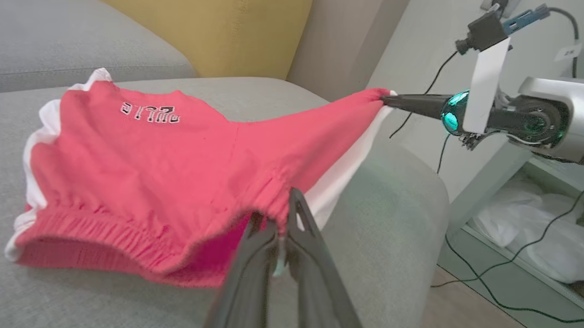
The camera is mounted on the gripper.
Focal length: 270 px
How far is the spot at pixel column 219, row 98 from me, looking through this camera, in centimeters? The distance from the camera to the spot at pixel column 219, row 98 is 43.8 cm.
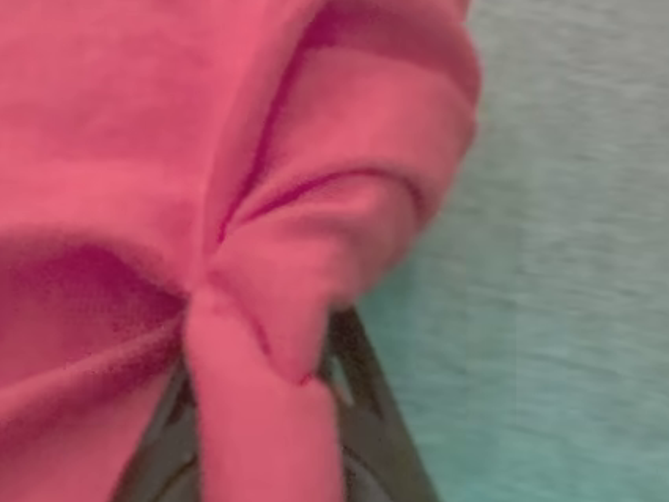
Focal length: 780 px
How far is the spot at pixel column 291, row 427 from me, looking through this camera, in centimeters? The distance from the camera to the spot at pixel column 291, row 427 is 7.5 cm.
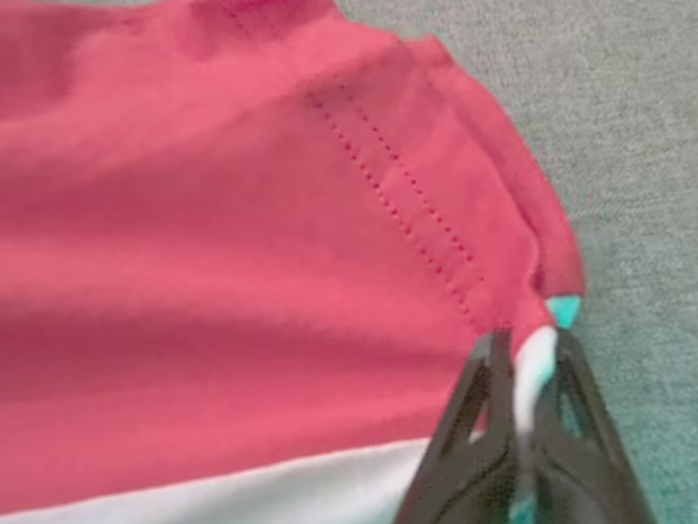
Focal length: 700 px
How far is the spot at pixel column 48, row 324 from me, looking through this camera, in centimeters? The distance from the camera to the spot at pixel column 48, row 324 is 12.0 cm.
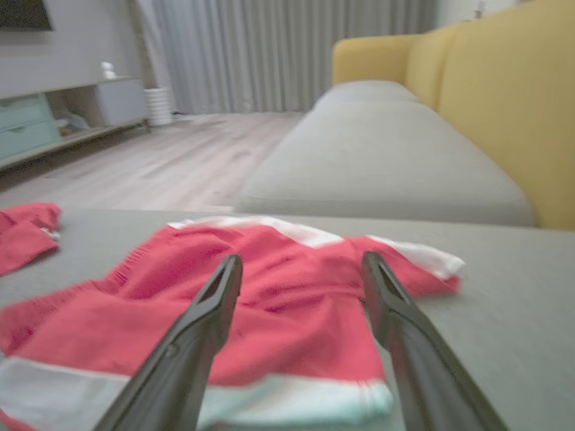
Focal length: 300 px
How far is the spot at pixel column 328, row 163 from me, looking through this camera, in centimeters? The distance from the camera to the spot at pixel column 328, row 163 is 62.1 cm.
